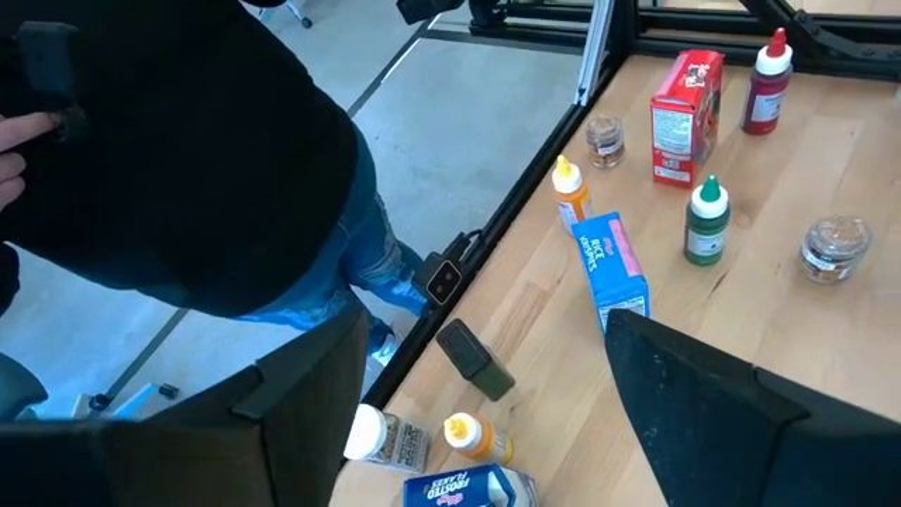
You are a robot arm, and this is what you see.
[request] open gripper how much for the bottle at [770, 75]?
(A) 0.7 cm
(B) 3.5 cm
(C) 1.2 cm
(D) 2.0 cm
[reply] (B)
